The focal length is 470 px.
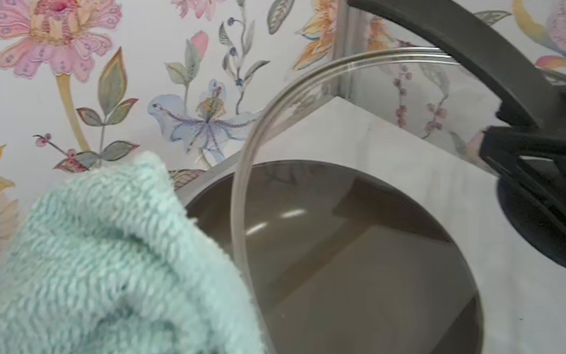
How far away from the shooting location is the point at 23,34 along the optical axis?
446 mm

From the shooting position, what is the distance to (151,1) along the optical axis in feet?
1.794

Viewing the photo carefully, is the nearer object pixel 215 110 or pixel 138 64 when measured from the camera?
pixel 138 64

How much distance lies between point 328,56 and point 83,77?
0.481m

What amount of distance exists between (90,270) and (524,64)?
0.209m

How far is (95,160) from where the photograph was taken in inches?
23.52

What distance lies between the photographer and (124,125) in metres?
0.610

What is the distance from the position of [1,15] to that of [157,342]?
454 mm

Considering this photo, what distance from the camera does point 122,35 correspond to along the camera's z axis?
0.540m

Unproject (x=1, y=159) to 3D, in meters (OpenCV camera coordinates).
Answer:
(-0.322, -0.017, 0.492)

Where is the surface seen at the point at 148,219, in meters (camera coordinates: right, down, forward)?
(-0.027, 0.008, 0.092)

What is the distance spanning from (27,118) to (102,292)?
1.604ft

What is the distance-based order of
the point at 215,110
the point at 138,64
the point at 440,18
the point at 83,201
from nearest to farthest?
the point at 83,201, the point at 440,18, the point at 138,64, the point at 215,110

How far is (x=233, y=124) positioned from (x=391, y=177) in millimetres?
250

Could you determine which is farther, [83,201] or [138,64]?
[138,64]

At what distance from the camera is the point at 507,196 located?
0.795ft

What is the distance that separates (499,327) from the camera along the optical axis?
0.588 meters

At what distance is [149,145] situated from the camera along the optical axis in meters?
0.661

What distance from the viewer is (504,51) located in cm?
22.7

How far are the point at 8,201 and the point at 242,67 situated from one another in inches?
14.99

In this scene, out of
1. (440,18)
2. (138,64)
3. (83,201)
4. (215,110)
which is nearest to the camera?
(83,201)

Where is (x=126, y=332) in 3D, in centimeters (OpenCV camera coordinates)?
(-3.0, 2.7, 8.9)
